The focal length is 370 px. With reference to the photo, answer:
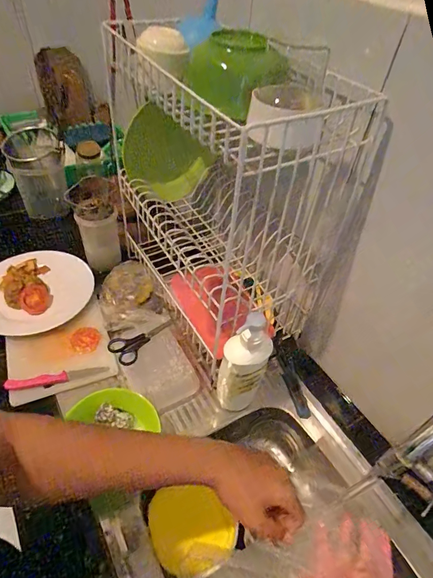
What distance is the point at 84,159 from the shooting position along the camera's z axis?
39.55 inches

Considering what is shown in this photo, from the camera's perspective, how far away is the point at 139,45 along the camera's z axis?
1.750ft

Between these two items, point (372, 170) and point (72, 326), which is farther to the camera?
point (72, 326)

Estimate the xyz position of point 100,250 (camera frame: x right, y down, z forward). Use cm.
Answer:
(-27.3, -9.0, 86.3)

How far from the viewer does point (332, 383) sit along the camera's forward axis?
75.1cm

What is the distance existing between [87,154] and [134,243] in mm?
311

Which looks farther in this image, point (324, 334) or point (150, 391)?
point (324, 334)

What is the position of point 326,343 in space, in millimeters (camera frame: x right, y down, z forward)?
(229, 112, 759)

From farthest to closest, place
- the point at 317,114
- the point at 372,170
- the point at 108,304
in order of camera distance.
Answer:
the point at 108,304 > the point at 372,170 > the point at 317,114

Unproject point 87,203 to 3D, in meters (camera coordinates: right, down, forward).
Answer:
(-0.293, -0.195, 0.831)

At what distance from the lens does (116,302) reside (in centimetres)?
78.3

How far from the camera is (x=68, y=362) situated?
2.379 ft

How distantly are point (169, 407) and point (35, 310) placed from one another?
0.370 metres

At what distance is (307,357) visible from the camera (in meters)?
0.763

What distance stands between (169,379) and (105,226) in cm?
39.5

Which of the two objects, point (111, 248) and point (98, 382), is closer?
point (98, 382)

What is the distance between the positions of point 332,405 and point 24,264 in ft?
2.526

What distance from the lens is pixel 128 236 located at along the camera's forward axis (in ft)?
2.863

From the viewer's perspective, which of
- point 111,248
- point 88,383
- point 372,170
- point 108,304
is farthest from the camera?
point 111,248

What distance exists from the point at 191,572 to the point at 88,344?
43.6cm

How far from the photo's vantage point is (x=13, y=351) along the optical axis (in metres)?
0.738

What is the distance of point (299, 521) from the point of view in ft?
1.541

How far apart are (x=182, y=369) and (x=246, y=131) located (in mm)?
453
